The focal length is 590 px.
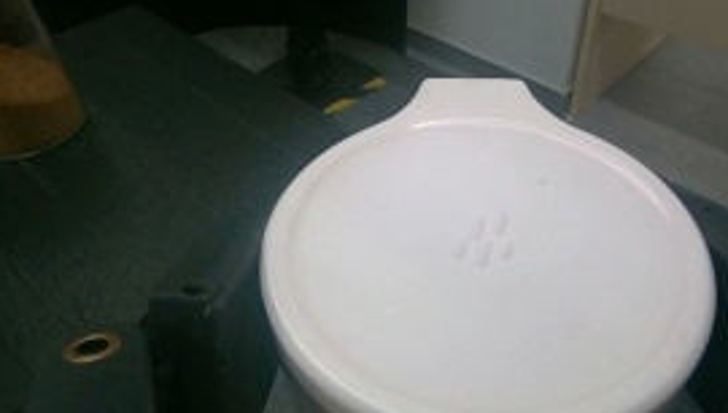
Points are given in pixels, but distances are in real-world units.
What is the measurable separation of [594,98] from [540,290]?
78.87 inches

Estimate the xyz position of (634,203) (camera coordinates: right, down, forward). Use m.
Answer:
(0.042, 0.000, 0.087)

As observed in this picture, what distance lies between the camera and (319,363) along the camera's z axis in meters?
0.072

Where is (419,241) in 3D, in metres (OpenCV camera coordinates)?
(0.008, 0.005, 0.085)

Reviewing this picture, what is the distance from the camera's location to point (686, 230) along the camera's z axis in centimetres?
8.2

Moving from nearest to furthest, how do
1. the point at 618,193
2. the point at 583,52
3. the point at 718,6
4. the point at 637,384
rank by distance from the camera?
the point at 637,384, the point at 618,193, the point at 718,6, the point at 583,52

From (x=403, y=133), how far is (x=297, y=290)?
0.039 m

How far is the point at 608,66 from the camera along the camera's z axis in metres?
1.848

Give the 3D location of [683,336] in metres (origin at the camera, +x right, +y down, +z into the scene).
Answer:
(0.040, 0.016, 0.070)

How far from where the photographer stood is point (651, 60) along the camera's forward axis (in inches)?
81.58

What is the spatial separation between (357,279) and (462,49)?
191.2 centimetres

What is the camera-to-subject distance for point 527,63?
176.2cm

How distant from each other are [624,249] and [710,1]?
1.586 metres

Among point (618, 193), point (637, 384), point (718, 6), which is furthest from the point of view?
point (718, 6)

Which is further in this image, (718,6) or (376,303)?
(718,6)

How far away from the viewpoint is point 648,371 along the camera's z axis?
0.068 metres

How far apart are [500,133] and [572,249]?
0.031 metres

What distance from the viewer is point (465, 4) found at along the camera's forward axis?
5.866 feet

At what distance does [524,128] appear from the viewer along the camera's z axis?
0.107 meters

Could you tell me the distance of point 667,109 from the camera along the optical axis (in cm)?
183.9

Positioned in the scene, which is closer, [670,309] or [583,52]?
[670,309]

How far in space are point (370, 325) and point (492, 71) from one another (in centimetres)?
187.0
